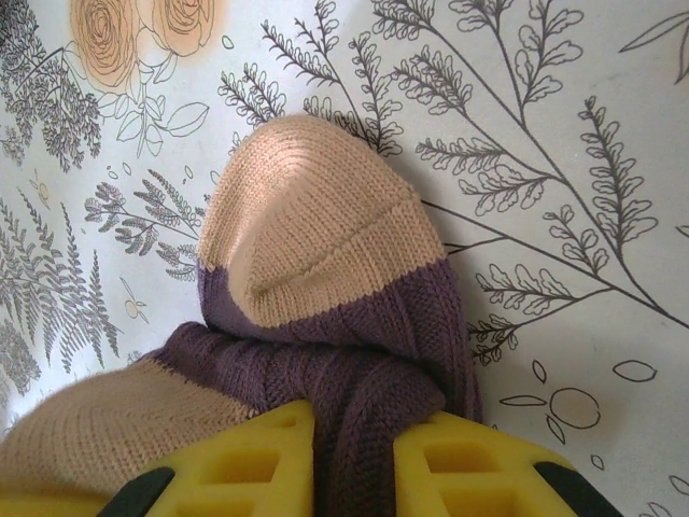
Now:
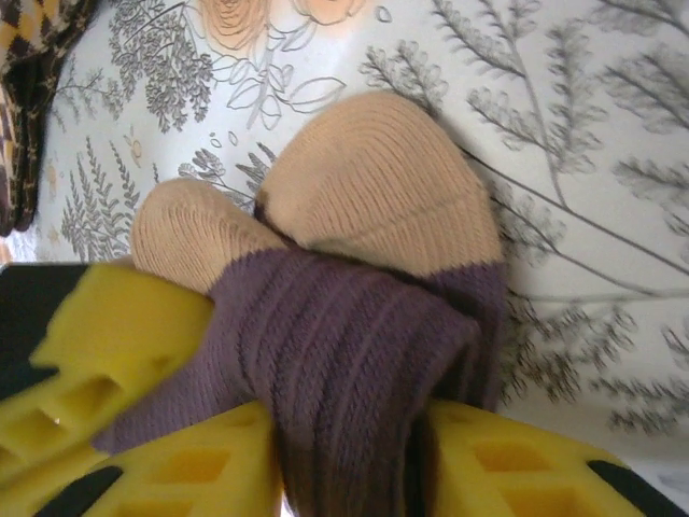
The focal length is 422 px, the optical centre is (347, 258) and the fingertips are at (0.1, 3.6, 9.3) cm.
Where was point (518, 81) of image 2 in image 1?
[335, 86]
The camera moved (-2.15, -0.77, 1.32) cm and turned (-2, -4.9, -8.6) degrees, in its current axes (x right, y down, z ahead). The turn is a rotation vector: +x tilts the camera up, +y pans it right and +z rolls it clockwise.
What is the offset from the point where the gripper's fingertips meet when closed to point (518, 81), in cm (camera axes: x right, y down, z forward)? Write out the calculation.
Same point in image 1: (335, 86)
Lens distortion: small
With the camera's turn undone = (335, 86) rotated by (2, 4.9, 8.6) degrees = (399, 71)
Shift in x = 399 - 518 = -119 px
Pixels from centre = 399 - 347 = 52 px
Depth = (focal length * move right - pixels from centre * move ahead) / shift = (422 * (-2.15) - 52 * 1.32) / (-119) = (-907.3 - 68.64) / (-119) = -975.94 / (-119) = 8.2 cm
Right of the camera = (x - centre x) * depth / focal length = (518 - 347) * 8.2 / 422 = 3.3 cm
Down from the camera = (y - centre y) * depth / focal length = (81 - 258) * 8.2 / 422 = -3.4 cm
Offset = (right, down, depth) - fingertips = (3.3, -3.4, 8.2) - (0.1, 3.6, 9.3) = (3.2, -7.0, -1.1) cm
Between the fingers? no
